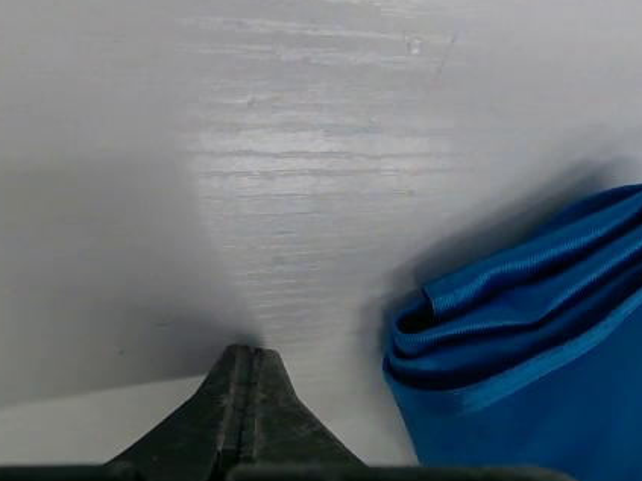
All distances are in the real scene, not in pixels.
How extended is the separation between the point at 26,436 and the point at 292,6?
0.114 metres

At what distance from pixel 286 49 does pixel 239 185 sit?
28 mm

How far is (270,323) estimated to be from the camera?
14.6cm

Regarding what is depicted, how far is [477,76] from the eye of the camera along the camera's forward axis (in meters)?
0.133

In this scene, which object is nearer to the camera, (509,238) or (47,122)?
(47,122)

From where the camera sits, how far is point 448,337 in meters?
0.149

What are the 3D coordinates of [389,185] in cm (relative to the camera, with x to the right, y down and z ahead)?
(1.5, -1.2, 13.8)

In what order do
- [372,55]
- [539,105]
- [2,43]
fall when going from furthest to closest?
[539,105], [372,55], [2,43]

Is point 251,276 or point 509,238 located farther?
point 509,238

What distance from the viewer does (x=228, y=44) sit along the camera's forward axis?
0.110 m

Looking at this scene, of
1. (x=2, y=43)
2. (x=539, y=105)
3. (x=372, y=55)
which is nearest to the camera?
(x=2, y=43)

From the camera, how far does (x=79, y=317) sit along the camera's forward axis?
0.125m

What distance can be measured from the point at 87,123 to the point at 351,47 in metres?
0.052

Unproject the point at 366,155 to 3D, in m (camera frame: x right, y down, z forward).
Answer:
(0.010, -0.018, 0.132)

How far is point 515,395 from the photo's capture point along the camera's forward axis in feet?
0.518

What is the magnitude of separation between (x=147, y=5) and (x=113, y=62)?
1.1cm

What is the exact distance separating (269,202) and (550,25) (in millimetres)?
70

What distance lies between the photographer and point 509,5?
0.419ft

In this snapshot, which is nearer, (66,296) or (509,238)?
(66,296)

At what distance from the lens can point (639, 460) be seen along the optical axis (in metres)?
0.213

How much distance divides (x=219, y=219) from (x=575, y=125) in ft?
0.291

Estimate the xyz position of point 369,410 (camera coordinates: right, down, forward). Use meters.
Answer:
(0.014, 0.051, 0.175)

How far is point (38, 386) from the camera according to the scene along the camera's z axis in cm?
13.0
